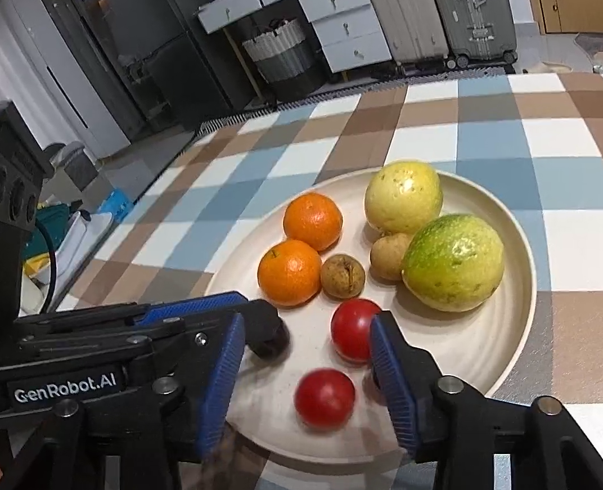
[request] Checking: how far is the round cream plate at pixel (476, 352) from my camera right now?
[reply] Maybe 151 millimetres.
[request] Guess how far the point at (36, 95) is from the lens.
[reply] Roughly 2563 millimetres from the viewpoint.
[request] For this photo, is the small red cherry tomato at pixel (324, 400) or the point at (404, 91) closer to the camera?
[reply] The small red cherry tomato at pixel (324, 400).
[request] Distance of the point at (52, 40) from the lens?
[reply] About 2378 millimetres from the camera.
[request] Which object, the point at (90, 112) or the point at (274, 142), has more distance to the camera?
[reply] The point at (90, 112) is deeper.
